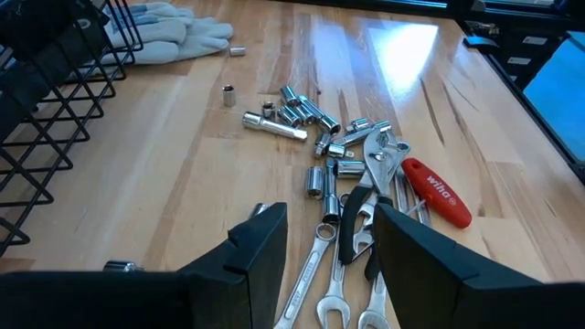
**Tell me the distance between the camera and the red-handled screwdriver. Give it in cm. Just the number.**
26.2

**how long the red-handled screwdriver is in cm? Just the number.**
7.9

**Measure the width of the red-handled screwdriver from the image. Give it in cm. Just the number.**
2.7

